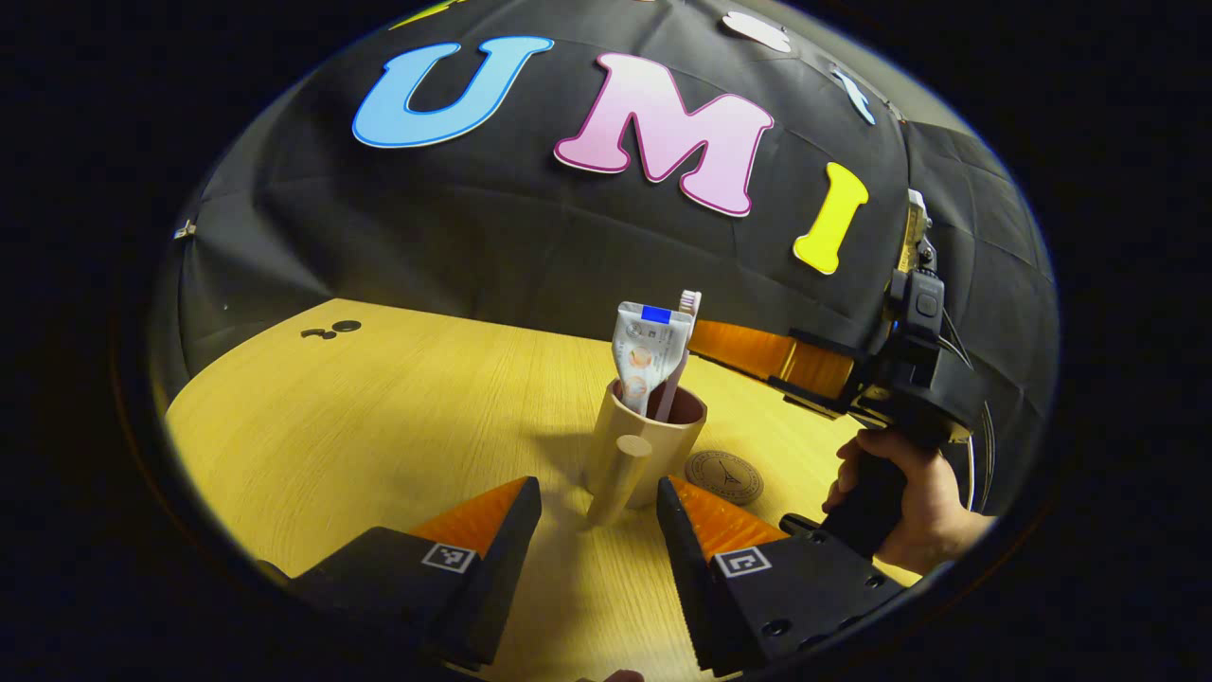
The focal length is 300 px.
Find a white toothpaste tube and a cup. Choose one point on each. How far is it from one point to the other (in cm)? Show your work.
White toothpaste tube: at (650, 328), depth ≈ 18.5 cm
Cup: at (670, 437), depth ≈ 17.1 cm
Gap in the image plane ≈ 7.5 cm
Depth gap = 18.5 - 17.1 = 1.4 cm
Distance = sqrt(gap in the image plane^2 + depth gap^2) = sqrt(7.5^2 + 1.4^2) = 7.6 cm
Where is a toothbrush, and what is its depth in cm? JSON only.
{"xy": [692, 296], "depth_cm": 19.5}
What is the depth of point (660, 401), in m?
0.201
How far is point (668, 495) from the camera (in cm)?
12.2
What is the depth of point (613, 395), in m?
0.186
